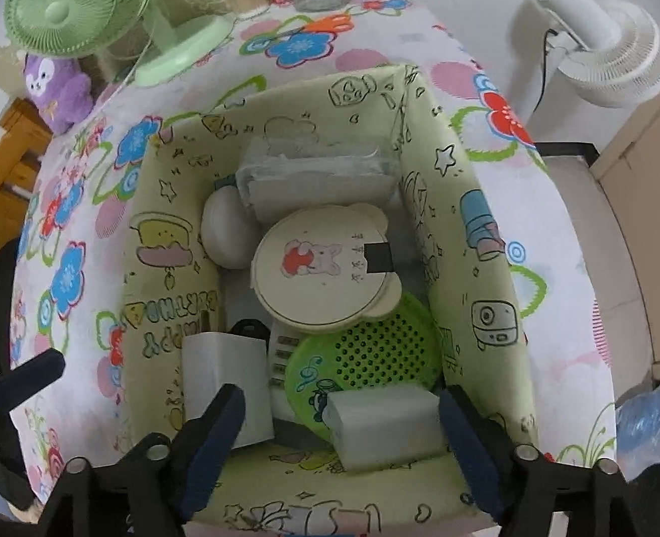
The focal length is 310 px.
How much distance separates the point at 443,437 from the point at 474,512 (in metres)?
0.043

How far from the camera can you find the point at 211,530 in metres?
0.166

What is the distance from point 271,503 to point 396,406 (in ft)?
0.218

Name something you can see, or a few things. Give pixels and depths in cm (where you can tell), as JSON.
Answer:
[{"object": "light green fabric storage box", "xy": [473, 245], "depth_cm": 10.1}, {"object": "white oval case", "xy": [225, 230], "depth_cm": 17.5}, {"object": "white rectangular block", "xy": [384, 422], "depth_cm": 11.5}, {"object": "bunny", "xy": [319, 271], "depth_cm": 15.9}, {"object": "white charger block", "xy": [222, 378]}, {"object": "green perforated round case", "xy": [378, 351], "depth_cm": 15.6}]

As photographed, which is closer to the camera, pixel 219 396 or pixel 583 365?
pixel 219 396

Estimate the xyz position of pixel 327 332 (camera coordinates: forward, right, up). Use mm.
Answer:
(150, -1, -31)

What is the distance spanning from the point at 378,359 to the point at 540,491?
0.112 m

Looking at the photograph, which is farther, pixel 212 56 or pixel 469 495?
pixel 212 56

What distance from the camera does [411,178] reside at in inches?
5.98

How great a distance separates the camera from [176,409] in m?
0.126

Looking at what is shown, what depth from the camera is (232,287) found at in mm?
202

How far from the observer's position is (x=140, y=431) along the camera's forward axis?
0.334 ft

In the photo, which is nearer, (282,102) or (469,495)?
(469,495)

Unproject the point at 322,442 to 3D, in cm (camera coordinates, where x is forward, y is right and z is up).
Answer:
(15.6, -0.5, -9.9)

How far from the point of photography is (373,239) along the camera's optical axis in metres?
0.164

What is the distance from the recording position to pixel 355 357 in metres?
0.154

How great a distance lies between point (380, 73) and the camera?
13.3 centimetres

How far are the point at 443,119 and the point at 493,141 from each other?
0.142m
